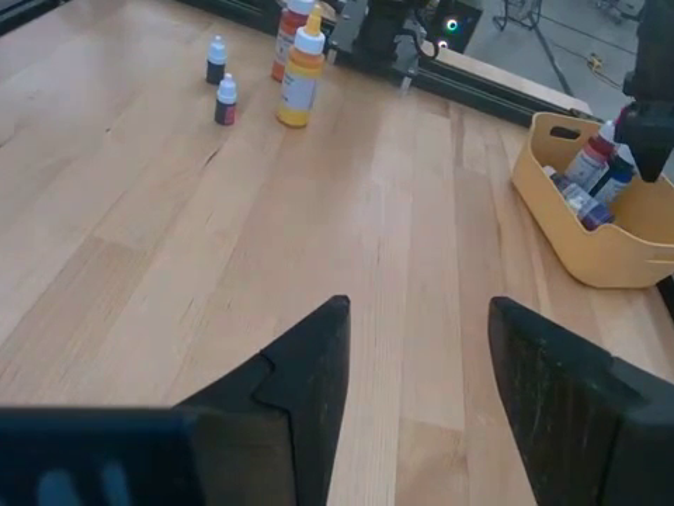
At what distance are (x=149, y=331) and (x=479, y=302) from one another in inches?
9.76

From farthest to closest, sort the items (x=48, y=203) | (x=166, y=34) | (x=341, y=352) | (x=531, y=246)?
(x=166, y=34) → (x=531, y=246) → (x=48, y=203) → (x=341, y=352)

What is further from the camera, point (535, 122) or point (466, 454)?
point (535, 122)

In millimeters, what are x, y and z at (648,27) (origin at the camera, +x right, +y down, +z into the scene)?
(245, -178, 336)

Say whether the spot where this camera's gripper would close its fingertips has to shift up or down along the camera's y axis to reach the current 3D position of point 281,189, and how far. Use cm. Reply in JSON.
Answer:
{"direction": "up", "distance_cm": 7.4}

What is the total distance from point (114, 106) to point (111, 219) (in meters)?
0.145

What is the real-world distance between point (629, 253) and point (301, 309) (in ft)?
0.949

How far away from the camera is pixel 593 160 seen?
1.574 ft

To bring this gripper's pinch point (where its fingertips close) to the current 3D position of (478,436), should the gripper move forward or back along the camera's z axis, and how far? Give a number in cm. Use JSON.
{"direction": "forward", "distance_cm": 18.3}

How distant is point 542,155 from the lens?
1.671 feet

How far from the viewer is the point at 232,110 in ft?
1.442

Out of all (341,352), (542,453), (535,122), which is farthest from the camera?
(535,122)

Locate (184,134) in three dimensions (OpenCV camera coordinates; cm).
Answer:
(-13.6, -10.7, 42.1)

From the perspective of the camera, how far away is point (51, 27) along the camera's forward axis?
48.2 cm

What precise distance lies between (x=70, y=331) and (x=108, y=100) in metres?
0.244

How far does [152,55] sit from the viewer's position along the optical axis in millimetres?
496

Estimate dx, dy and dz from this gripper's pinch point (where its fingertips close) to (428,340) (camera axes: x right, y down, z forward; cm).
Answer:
(4.9, 4.7, 22.6)

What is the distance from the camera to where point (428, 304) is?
0.357 meters

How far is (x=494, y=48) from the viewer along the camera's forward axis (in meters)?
3.107

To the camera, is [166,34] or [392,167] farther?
[166,34]

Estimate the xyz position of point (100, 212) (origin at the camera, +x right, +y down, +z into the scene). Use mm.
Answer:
(-168, -29, 338)

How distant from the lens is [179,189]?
0.374 m

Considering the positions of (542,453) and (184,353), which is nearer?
(542,453)

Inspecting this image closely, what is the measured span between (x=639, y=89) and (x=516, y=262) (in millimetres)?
177

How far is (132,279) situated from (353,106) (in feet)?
1.093

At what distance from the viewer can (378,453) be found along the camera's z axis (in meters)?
0.269

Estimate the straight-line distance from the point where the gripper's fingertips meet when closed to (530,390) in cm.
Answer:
3.2
